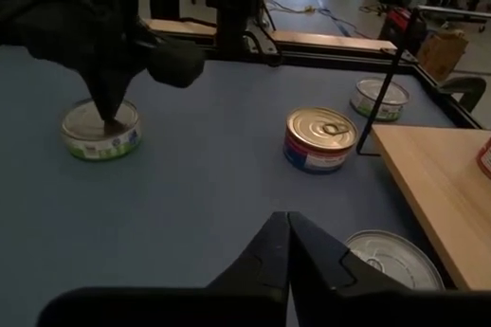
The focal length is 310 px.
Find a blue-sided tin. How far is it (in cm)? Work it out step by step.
Position in the image: (320, 138)
Edges: (285, 137), (352, 144)
Apparent size = sqrt((352 - 285)^2 + (144 - 137)^2) = 67 px
True size ≈ 7.7 cm
Depth = focal length * true size / apparent size = 310 * 7.7 / 67 = 35.6 cm
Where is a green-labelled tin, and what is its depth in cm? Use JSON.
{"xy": [95, 145], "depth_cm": 32.7}
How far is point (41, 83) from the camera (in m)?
0.434
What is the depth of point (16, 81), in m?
0.429
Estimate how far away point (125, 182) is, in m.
0.325
